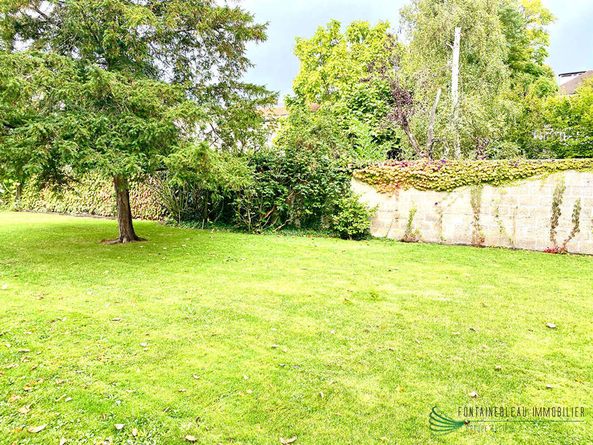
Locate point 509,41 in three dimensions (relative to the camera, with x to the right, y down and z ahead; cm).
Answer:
(1216, -1032, 1897)

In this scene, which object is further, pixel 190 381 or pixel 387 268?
pixel 387 268

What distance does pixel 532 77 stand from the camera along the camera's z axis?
20.8 metres

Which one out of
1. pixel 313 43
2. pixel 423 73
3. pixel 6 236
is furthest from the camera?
pixel 313 43

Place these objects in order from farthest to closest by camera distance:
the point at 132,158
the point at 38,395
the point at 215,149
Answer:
the point at 215,149, the point at 132,158, the point at 38,395

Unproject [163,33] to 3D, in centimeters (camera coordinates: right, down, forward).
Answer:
(-273, -390, 683)

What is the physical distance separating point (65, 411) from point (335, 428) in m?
1.75

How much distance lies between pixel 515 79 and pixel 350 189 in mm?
15645

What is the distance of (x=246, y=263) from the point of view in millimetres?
6316

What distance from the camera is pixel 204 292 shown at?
15.1 feet

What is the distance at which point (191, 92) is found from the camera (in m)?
7.52

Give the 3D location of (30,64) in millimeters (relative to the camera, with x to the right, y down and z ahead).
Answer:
(-4196, -2500, 5242)

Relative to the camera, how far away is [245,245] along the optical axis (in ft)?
26.8

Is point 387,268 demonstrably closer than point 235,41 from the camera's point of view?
Yes

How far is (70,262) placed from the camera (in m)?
6.04

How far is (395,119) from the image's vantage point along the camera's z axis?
13.2m

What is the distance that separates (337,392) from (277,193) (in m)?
8.43

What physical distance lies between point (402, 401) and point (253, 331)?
162 cm

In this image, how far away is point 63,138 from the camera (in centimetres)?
531

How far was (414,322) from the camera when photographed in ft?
12.2

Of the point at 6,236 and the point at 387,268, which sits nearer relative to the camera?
the point at 387,268

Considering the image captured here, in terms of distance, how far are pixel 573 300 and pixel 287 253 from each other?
16.0ft

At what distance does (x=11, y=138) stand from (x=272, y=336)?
4.92 metres
